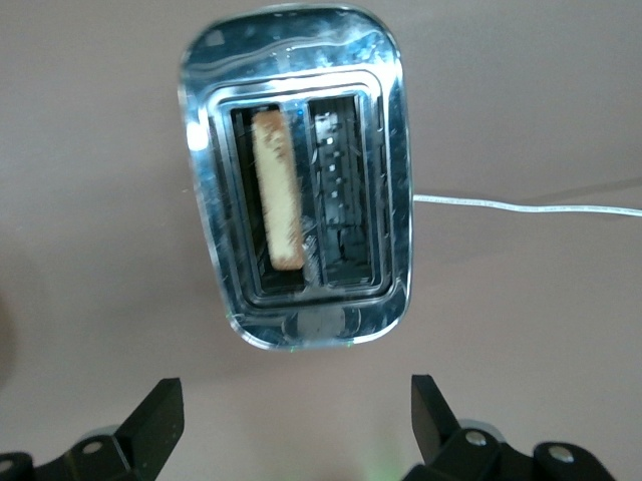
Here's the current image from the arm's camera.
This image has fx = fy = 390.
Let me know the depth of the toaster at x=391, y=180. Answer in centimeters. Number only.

27.6

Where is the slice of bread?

In the toaster's left slot

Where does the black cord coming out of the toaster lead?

The cord is white, not black, and it runs off the right edge of the photo.

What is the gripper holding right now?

The gripper isn't holding anything; its black fingers are open and empty.

